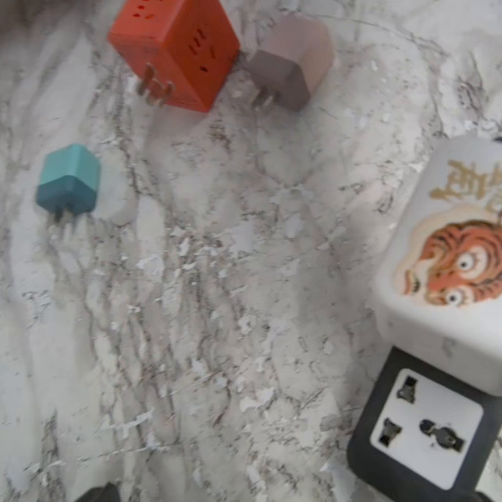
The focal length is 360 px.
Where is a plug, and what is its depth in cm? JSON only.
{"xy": [289, 65], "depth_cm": 22.7}
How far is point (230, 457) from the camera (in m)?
0.203
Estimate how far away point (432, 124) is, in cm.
21.2
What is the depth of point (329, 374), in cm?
19.5
